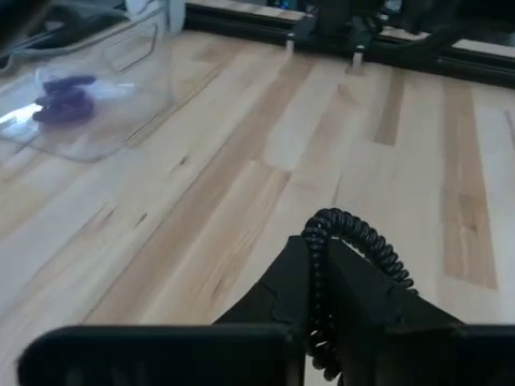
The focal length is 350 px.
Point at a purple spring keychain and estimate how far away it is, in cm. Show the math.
Pixel: (65, 102)
Edge pixels: (35, 100), (92, 100)
Apparent size = 92 - 35 = 57 px
Real size ≈ 6.6 cm
Depth = focal length · real size / apparent size = 350 · 6.6 / 57 = 40.5 cm
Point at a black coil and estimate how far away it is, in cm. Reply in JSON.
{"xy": [333, 223], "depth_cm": 11.6}
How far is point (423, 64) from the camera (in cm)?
53.0
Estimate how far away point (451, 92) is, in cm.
49.1
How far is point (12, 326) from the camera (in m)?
0.21
